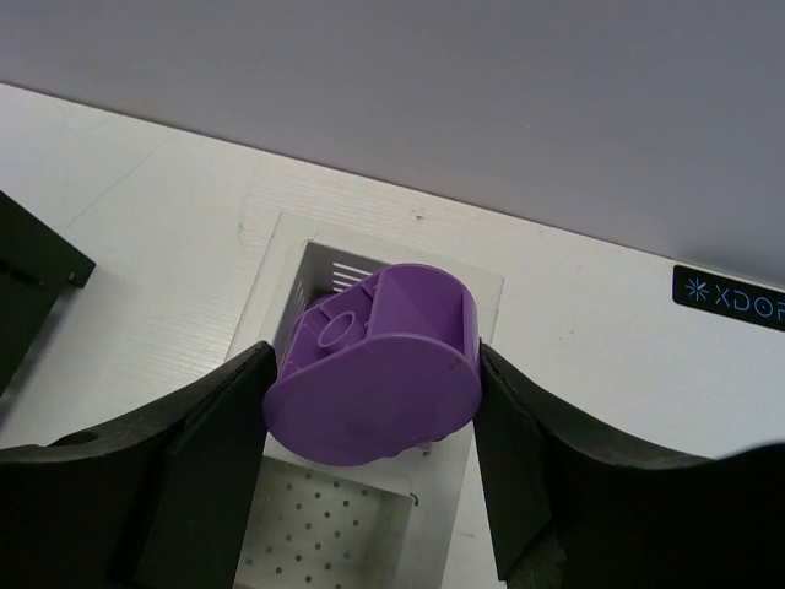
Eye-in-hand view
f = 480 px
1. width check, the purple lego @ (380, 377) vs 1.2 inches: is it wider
yes
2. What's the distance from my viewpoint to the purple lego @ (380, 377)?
4.6 inches
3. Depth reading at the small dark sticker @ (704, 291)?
14.9 inches
